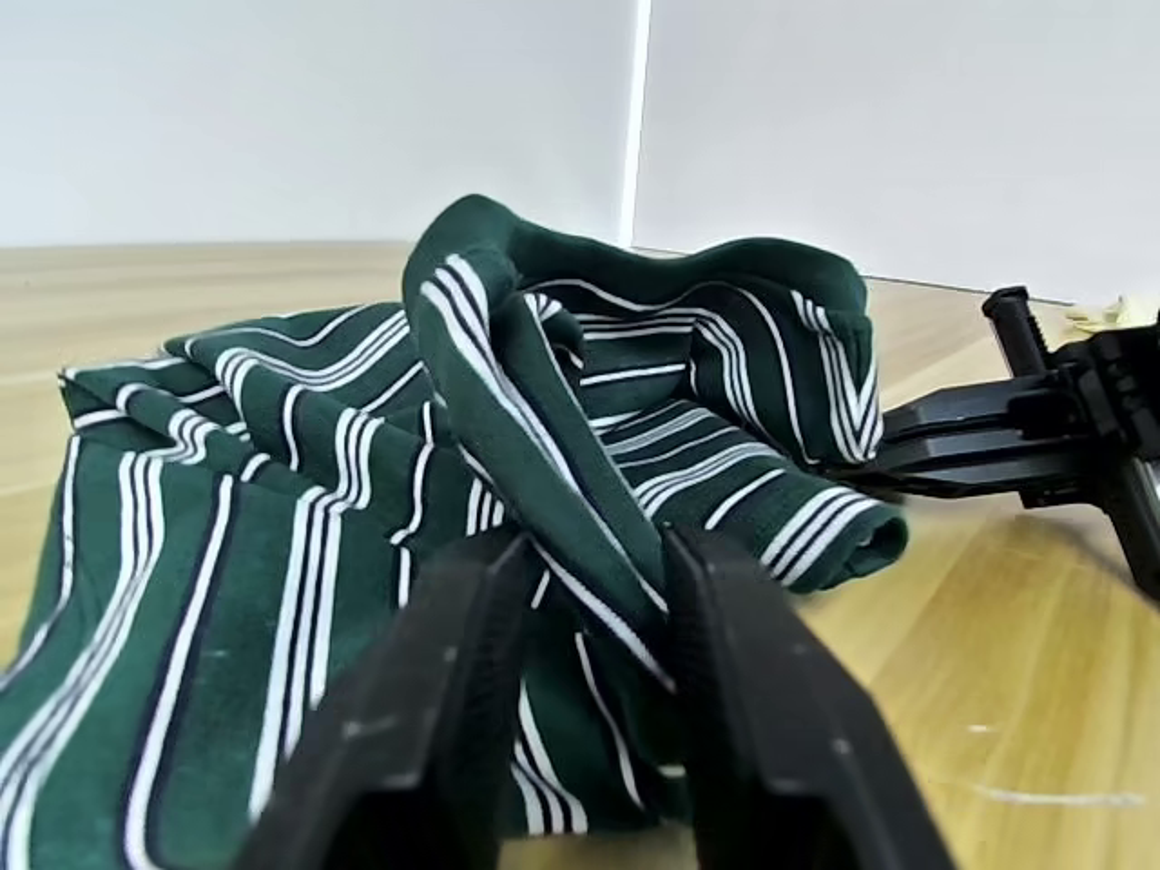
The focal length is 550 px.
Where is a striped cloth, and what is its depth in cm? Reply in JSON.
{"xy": [263, 475], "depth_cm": 14.9}
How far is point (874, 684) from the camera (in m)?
0.128
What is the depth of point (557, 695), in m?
0.098
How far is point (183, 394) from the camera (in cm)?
19.2
